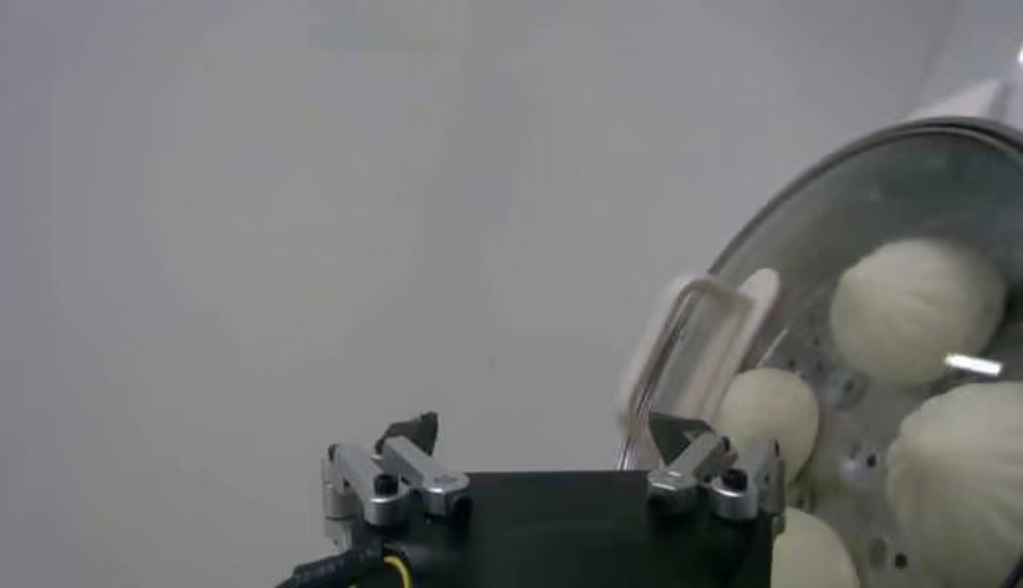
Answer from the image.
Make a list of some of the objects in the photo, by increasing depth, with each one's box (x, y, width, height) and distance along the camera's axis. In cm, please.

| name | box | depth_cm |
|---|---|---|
| white steamed bun | [830, 238, 175, 147] | 25.5 |
| white steamed bun | [715, 369, 103, 112] | 31.6 |

